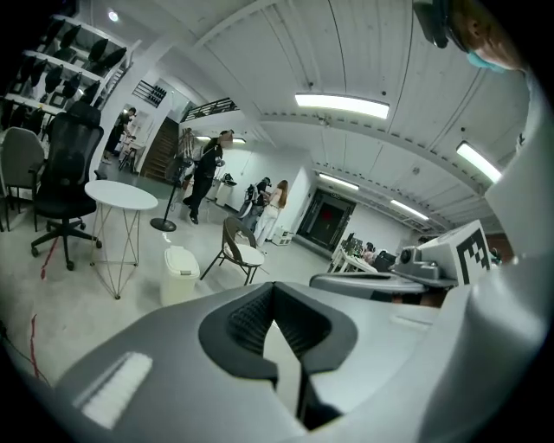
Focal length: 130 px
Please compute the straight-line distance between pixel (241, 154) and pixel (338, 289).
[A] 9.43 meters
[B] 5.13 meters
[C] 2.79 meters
[B] 5.13 meters

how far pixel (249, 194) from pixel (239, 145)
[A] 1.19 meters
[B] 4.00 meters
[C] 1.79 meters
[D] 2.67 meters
[D] 2.67 meters

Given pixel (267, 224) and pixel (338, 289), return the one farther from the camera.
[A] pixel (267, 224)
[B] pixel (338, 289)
[A] pixel (267, 224)

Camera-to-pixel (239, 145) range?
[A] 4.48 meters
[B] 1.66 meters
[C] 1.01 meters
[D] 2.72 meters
[A] 4.48 meters

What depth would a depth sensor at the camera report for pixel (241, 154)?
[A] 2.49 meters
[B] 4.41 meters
[B] 4.41 meters

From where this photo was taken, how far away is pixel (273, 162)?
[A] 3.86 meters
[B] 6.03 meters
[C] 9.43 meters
[A] 3.86 meters

